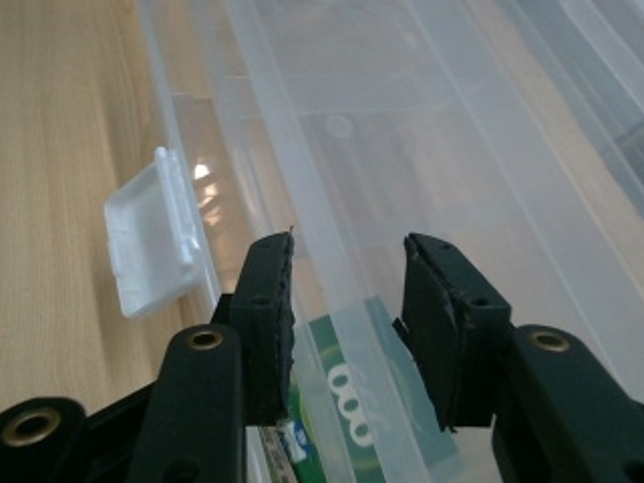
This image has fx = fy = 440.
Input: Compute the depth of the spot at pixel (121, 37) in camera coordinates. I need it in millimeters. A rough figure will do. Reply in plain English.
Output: Around 359 millimetres.
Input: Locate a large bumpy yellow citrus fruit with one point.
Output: I can't spot any large bumpy yellow citrus fruit.
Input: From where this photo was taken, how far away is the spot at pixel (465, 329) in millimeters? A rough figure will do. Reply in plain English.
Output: The camera is 72 millimetres from the spot at pixel (465, 329).
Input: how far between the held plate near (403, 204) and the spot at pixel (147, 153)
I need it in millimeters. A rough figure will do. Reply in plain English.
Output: I can't find the held plate in this picture.
